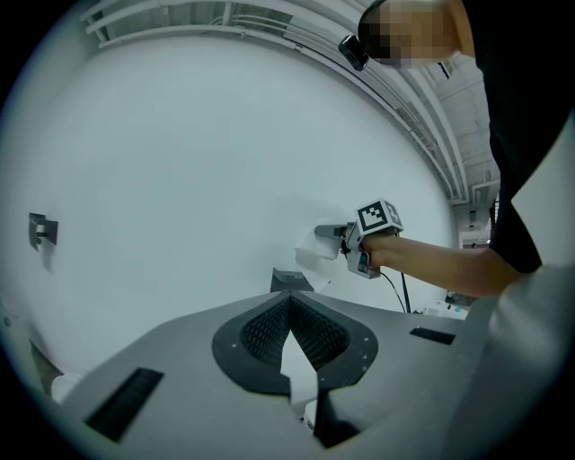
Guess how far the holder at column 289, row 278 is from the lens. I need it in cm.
37.9
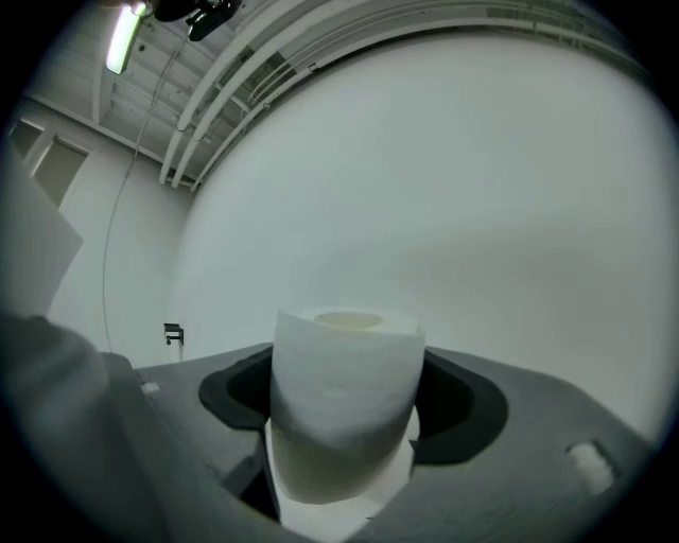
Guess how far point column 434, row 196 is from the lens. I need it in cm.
19.0
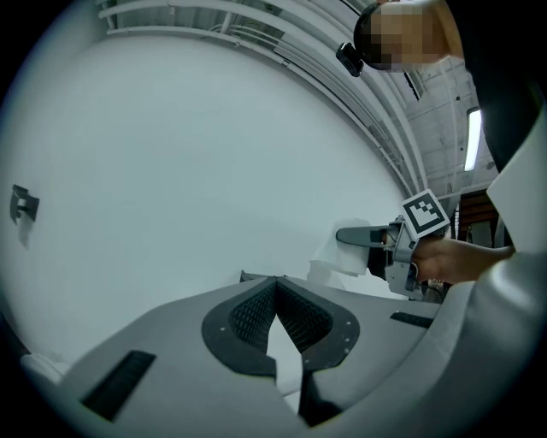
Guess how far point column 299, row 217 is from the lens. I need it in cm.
55.5
